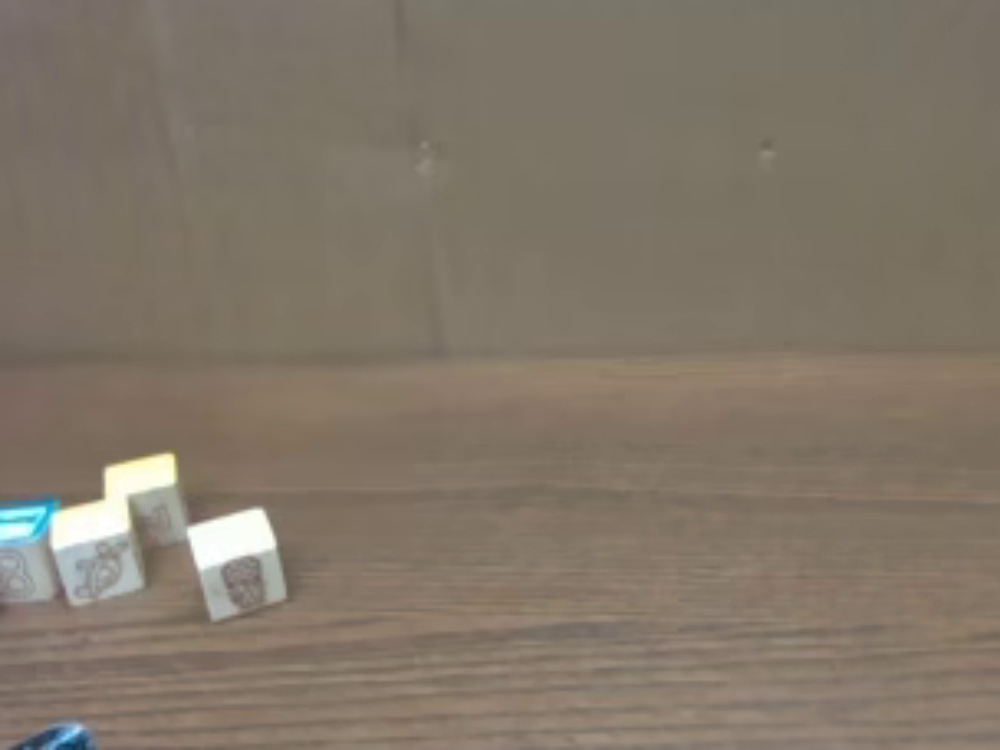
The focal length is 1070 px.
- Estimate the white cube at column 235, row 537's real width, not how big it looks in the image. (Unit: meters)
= 0.03
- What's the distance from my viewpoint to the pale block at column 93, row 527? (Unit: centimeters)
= 44
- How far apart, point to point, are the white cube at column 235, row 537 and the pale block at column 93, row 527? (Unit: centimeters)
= 6
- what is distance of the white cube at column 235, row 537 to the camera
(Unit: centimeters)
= 42
